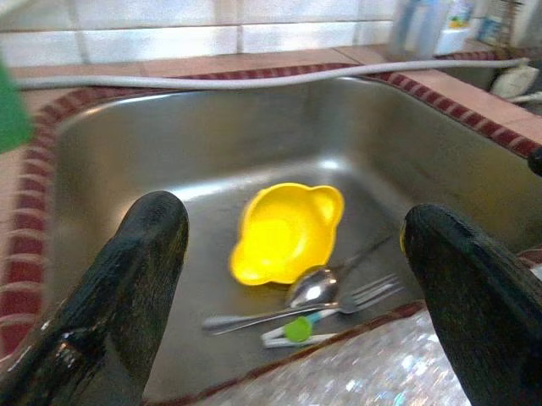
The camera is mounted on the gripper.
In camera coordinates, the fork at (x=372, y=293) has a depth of 36 cm.
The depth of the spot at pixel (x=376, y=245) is 42 cm.
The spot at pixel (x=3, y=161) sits 24 cm from the camera.
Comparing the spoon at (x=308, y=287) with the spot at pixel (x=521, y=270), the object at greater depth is the spoon at (x=308, y=287).
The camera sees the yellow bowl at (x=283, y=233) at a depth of 39 cm.
